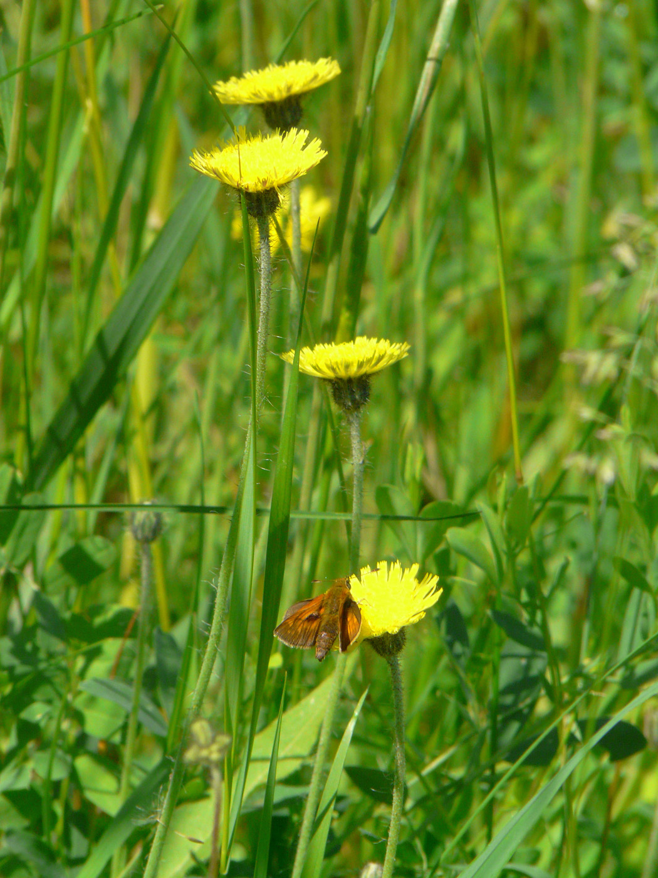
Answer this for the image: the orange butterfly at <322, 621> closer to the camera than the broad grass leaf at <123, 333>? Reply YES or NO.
YES
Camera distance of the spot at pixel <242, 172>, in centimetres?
Around 22.2 cm.
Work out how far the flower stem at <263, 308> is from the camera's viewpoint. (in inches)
About 8.7 in.
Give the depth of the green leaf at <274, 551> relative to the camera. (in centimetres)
Approximately 21.7 cm.
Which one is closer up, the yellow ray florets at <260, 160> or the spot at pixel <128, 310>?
Should be the yellow ray florets at <260, 160>.
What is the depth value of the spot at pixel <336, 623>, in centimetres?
22.2 cm or so.
